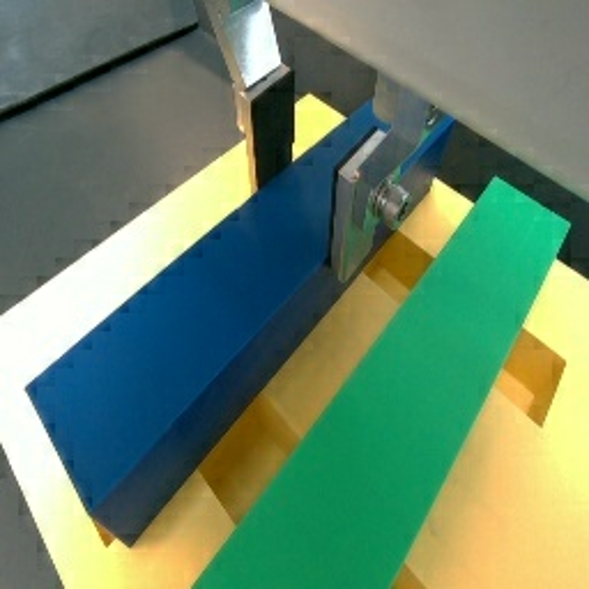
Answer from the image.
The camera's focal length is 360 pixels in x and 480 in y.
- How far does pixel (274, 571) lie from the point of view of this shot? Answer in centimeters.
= 9.3
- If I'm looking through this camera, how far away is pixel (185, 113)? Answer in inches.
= 13.2
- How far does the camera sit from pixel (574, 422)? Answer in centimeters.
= 14.5
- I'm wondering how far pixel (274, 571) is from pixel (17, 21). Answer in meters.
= 0.413
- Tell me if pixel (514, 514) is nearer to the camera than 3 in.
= No.
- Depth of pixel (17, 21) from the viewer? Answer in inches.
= 12.8
